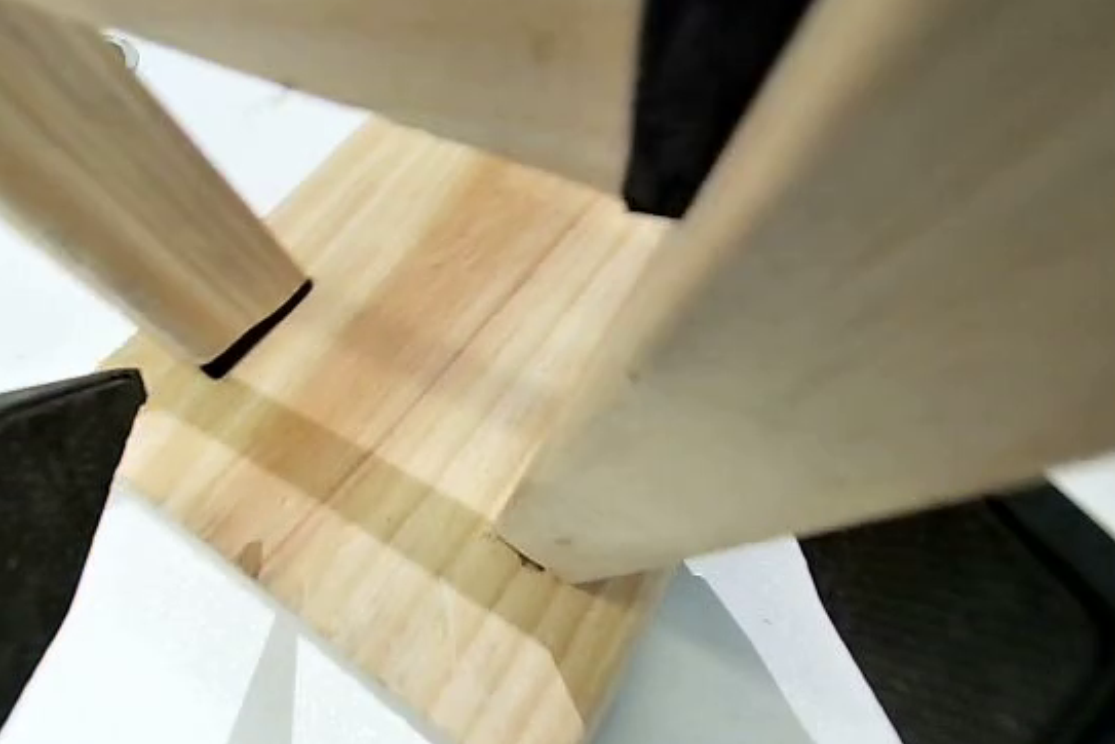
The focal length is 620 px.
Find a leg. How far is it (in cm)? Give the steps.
Location: (11, 93)
Opposite edges: (2, 210), (118, 61)
Span in pixels = sqrt((118 - 2)**2 + (210 - 61)**2) = 189 px
Actual span ~ 4.1 cm
Distance = focal length * actual span / span in pixels = 620 * 4.1 / 189 = 13.4 cm
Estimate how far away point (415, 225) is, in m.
0.210
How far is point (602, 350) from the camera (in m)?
0.061
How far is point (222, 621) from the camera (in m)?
0.163
